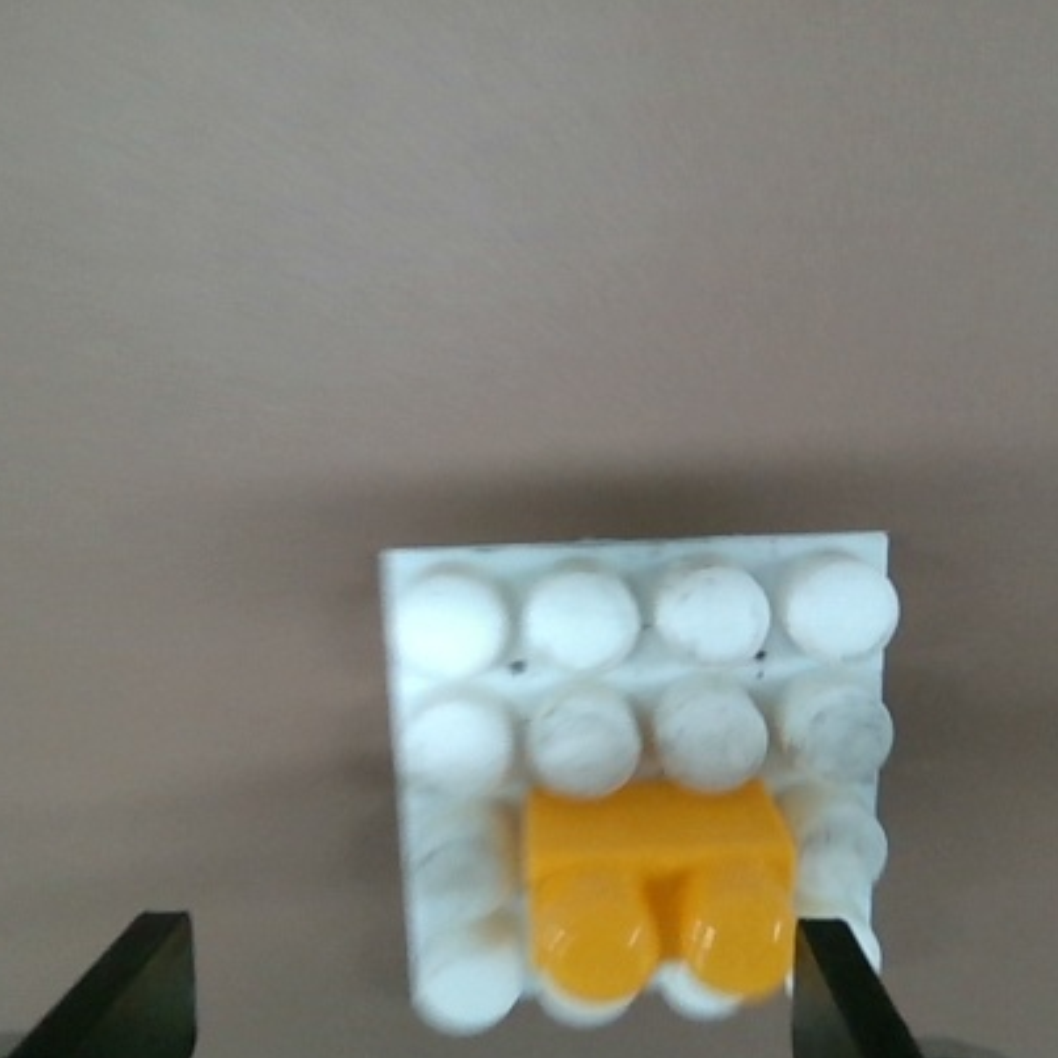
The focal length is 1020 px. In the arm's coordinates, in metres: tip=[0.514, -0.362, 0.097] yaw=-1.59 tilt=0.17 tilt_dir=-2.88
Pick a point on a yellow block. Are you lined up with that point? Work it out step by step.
Yellow block: at (649, 872)
Going straight down, the gripper lands at: (501, 777)
Offset right in the picture ≈ 0.030 m
Offset up in the picture ≈ -0.011 m
Picture right, in the arm's axes = (cos(yaw), sin(yaw)) = (cos(-1.59), sin(-1.59)) = (-0.019, -1.000)
Picture up, in the arm's axes = (-sin(yaw), cos(yaw)) = (1.000, -0.019)
Move = offset right × picture right + offset up × picture up = 0.030 × (-0.019, -1.000) + (-0.011) × (1.000, -0.019) = (-0.012, -0.030) m
Target = tip + move = (0.514, -0.362) + (-0.012, -0.030) = (0.502, -0.392) m
Length of the move = √((-0.012)² + (-0.030)²) = 0.032 m
Lined up (within 0.02 m)? 0.032 ≥ 0.02, so no
